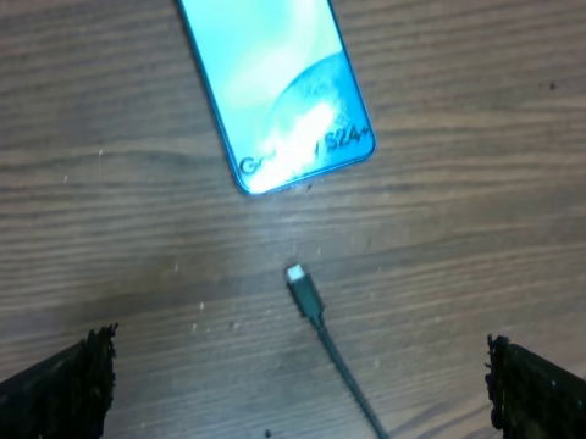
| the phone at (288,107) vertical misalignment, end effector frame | up 3.5 cm |
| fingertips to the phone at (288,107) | 13.8 cm |
